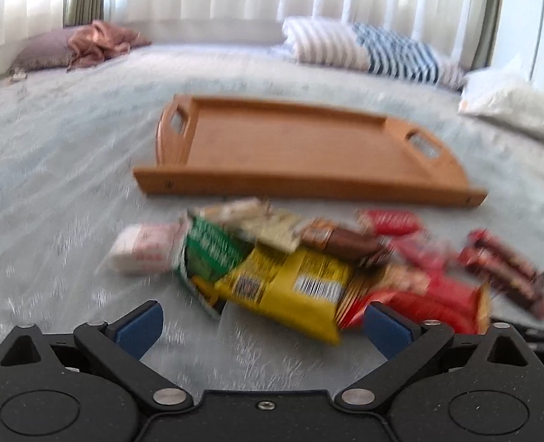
* **farther from camera (the green bag near (212, 247) vs point (306, 403)):** green bag near (212, 247)
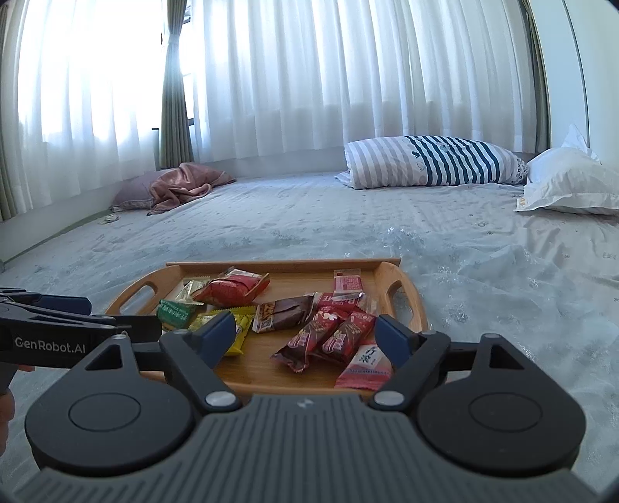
* **farther from camera (point (161, 48) vs the green packet near (174, 310)):** point (161, 48)
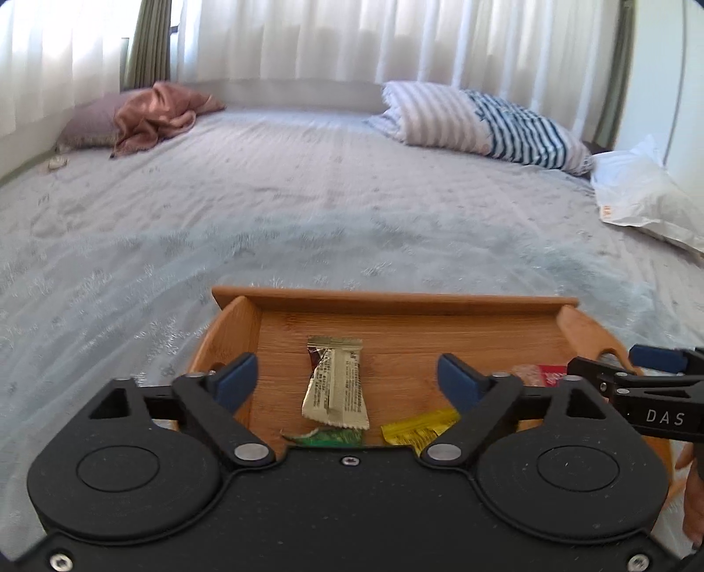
* **farther from camera (the gold wrapper near (337, 383) vs the green packet near (328, 438)):** gold wrapper
